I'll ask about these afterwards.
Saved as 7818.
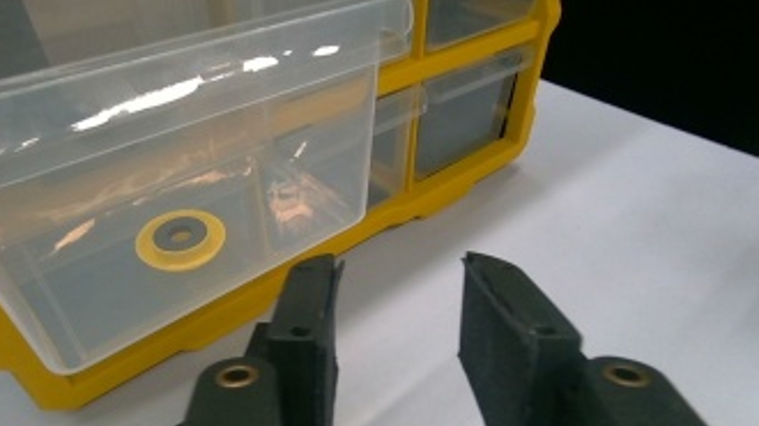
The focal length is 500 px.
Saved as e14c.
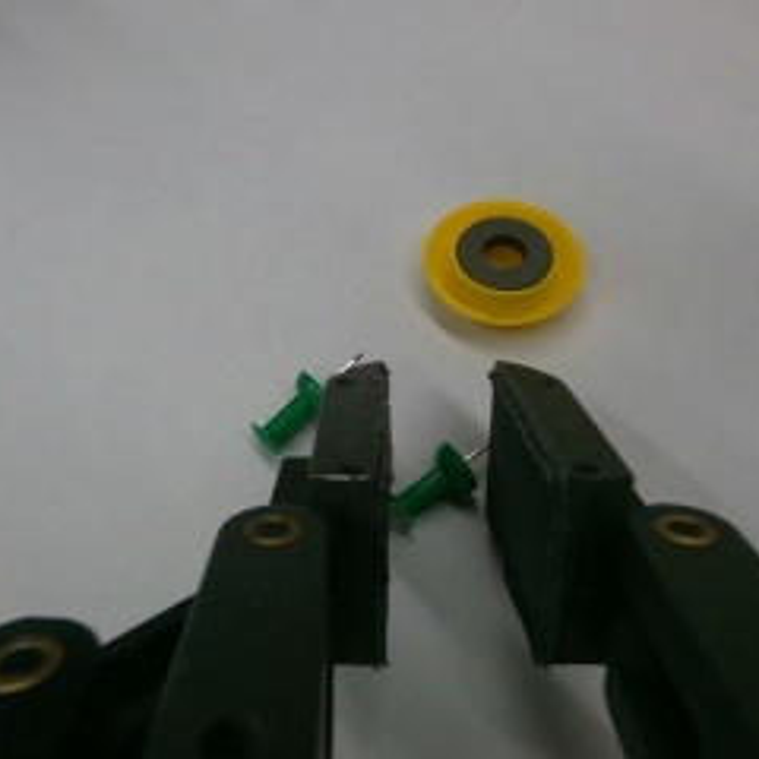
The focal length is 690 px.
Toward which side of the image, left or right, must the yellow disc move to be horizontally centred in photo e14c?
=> left
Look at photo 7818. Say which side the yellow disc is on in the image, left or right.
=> left
